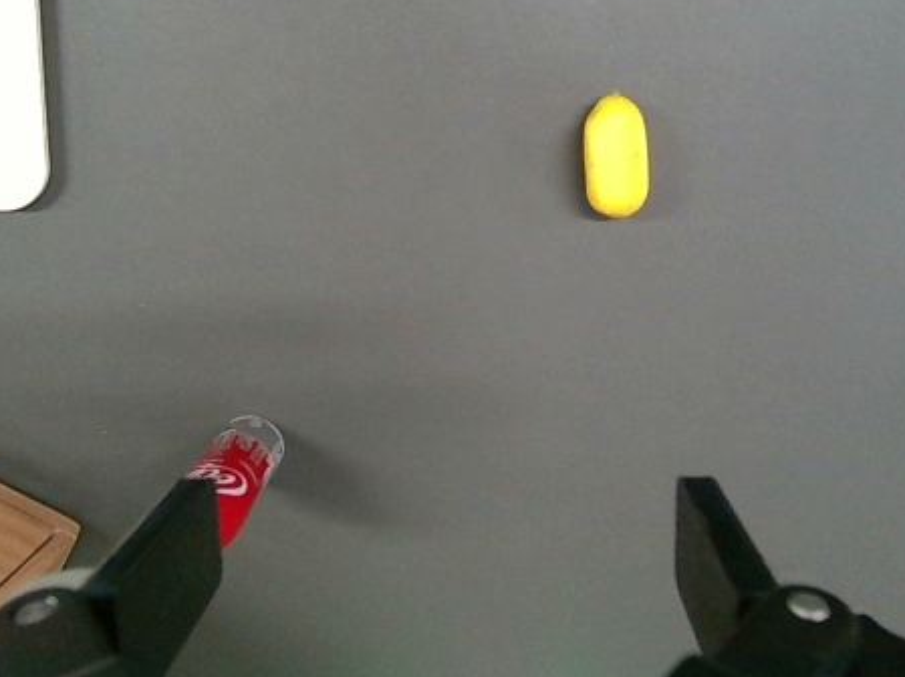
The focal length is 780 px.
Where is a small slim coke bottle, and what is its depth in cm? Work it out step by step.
Position in the image: (246, 452)
Opposite edges: (201, 459), (261, 493)
Size in pixels = sqrt((261 - 201)^2 + (493 - 459)^2) = 69 px
Real size: about 5.0 cm
Depth = focal length * real size / size in pixels = 780 * 5.0 / 69 = 56.5 cm
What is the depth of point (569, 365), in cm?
61.7
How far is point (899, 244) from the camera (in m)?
0.601
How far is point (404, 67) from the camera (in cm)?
57.4
